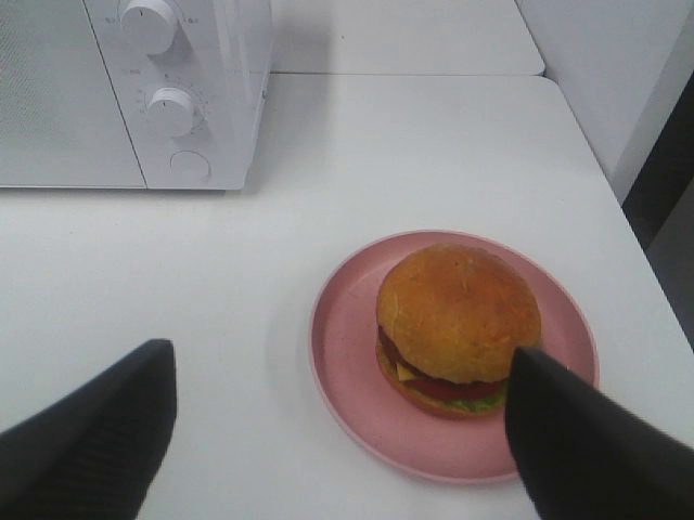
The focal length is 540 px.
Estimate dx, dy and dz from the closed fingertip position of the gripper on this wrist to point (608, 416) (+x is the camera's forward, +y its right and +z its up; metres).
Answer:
(-0.032, 0.042, 0.003)

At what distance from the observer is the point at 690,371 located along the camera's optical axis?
0.400 m

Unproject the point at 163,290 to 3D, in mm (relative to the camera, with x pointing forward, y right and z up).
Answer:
(448, -152, -41)

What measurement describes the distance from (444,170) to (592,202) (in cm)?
14.5

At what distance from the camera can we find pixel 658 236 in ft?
4.005

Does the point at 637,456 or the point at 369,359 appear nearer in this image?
the point at 637,456

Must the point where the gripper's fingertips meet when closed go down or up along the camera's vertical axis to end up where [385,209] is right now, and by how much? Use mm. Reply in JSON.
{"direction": "up", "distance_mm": 61}

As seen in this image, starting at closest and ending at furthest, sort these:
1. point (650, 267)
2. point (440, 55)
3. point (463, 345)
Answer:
1. point (463, 345)
2. point (650, 267)
3. point (440, 55)

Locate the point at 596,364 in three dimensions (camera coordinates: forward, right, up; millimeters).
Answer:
(379, 173, -86)

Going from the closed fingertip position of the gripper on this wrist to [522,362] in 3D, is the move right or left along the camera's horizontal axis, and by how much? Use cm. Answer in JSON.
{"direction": "right", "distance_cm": 3.6}

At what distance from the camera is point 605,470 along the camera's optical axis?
0.271ft

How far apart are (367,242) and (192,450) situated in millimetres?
223

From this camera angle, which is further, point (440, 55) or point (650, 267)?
point (440, 55)

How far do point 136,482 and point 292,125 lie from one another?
1.779 ft

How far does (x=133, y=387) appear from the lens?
0.094 metres

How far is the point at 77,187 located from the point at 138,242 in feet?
0.339

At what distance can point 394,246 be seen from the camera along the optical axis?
465 mm

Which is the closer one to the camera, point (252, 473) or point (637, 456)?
point (637, 456)

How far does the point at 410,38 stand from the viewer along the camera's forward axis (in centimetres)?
74.8

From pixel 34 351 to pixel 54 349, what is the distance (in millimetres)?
15

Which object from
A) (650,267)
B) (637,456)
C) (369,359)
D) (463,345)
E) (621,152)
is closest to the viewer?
(637,456)

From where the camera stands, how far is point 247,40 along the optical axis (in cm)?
52.6

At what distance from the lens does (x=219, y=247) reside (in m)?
0.482

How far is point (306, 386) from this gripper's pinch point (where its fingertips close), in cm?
27.9

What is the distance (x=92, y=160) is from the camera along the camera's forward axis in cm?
49.3

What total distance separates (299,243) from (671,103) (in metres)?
0.370

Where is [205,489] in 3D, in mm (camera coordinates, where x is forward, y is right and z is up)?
(340, -88, -154)
